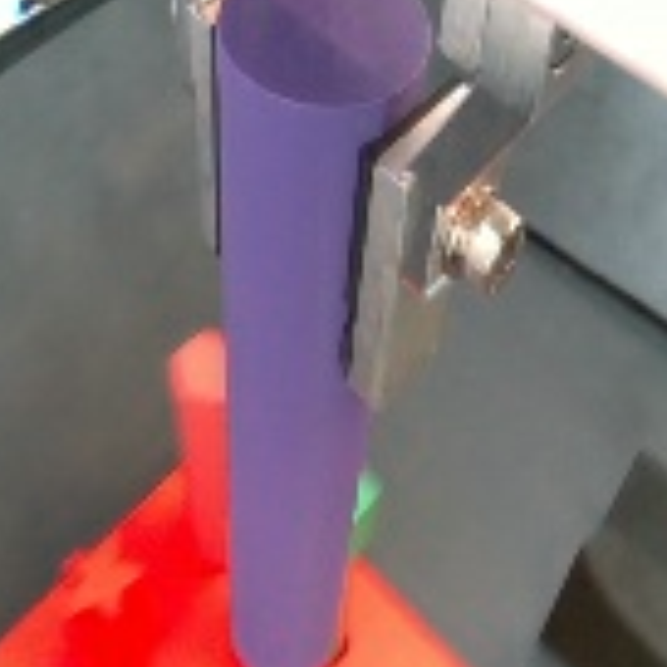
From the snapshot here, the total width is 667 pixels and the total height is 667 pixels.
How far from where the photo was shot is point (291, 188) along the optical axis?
0.424ft

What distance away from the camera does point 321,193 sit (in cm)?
12.9

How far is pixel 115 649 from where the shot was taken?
33.4cm

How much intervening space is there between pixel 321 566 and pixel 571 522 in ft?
1.08

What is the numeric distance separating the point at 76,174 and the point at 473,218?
0.37 m

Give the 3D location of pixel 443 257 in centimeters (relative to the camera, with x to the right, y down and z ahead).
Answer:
(1.8, -0.9, 12.8)

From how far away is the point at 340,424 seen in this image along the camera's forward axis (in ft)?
0.55

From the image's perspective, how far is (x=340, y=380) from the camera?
158 millimetres

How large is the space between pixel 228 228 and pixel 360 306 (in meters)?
0.03

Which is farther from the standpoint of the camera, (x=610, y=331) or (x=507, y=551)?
(x=610, y=331)

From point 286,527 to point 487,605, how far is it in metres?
0.30

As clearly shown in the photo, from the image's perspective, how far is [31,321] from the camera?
421 mm

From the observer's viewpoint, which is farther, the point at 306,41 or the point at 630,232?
the point at 630,232

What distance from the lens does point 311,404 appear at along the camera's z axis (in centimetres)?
16.0

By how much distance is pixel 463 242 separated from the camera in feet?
0.41

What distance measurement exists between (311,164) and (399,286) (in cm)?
2.1

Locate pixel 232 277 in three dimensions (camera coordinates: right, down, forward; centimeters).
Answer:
(-2.0, -0.8, 14.9)

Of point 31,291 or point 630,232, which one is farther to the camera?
point 630,232

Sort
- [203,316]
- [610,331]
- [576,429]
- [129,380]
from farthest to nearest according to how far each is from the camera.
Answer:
[610,331], [576,429], [203,316], [129,380]

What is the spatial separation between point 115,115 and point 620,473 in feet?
1.19

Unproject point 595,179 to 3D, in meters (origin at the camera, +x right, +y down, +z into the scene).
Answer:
(0.194, -0.085, 0.603)

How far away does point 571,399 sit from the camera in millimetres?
542

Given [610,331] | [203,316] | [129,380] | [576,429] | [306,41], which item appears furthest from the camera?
[610,331]
